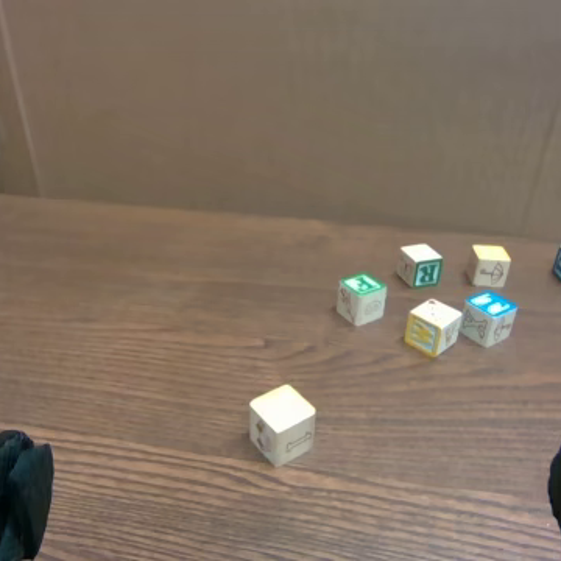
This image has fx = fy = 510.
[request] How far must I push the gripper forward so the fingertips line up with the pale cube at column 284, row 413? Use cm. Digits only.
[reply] 16.1
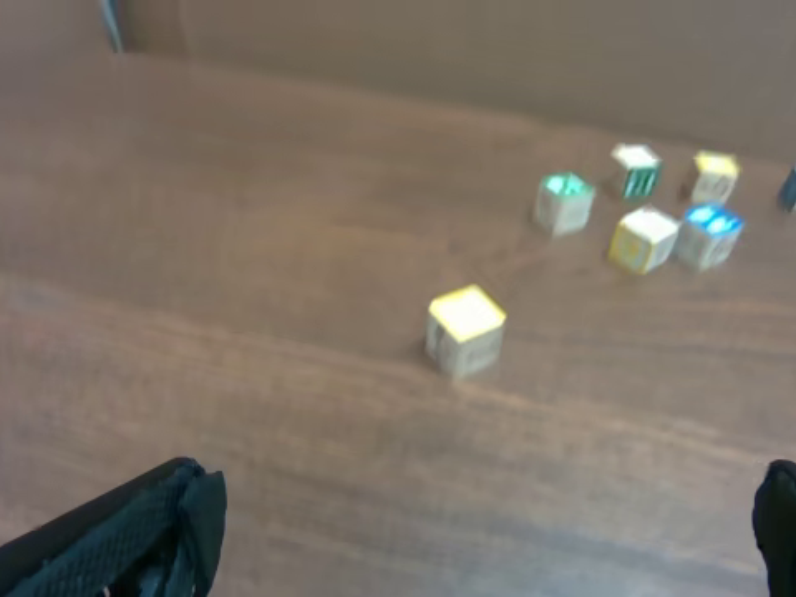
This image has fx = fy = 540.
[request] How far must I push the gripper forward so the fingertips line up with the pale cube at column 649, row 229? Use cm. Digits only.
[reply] 27.0
